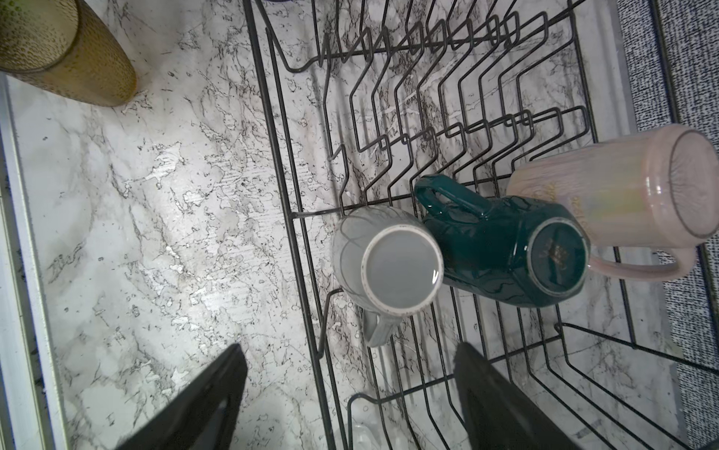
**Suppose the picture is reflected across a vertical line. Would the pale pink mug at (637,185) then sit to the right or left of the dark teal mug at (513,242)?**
left

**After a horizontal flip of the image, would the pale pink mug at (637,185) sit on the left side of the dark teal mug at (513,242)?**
yes

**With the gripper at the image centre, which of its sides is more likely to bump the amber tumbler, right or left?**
left

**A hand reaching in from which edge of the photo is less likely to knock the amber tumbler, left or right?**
right

